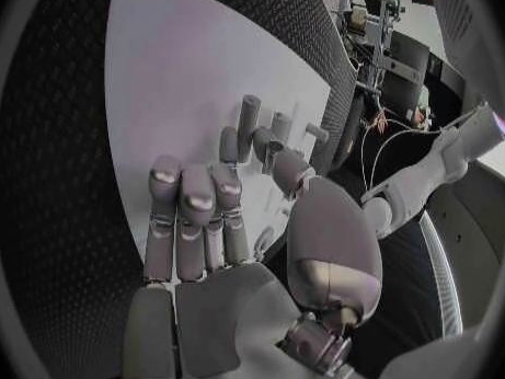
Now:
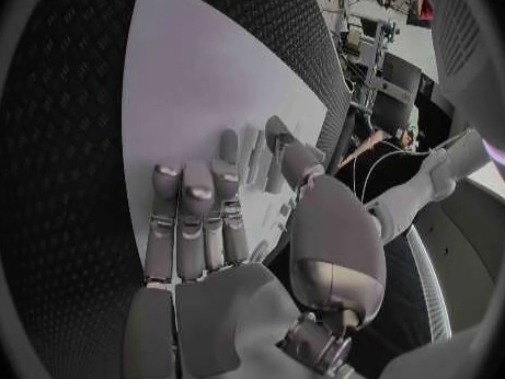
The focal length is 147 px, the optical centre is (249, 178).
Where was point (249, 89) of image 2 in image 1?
[244, 71]
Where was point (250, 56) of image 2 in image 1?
[243, 38]
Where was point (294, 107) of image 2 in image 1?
[295, 88]
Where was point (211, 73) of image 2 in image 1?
[203, 59]
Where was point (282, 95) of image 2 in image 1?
[280, 76]
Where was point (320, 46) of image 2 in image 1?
[320, 26]
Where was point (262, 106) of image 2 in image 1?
[259, 88]
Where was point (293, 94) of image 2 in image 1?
[292, 75]
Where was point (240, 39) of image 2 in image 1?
[231, 23]
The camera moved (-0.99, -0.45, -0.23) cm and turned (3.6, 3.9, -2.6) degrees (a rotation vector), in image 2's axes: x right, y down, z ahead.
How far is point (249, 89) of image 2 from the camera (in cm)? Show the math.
In image 1: (244, 71)
Lens distortion: too large to triangulate
Depth ≈ 13.2 cm
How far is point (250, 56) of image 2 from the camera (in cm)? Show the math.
In image 1: (243, 38)
Lens distortion: too large to triangulate
Depth ≈ 11.8 cm
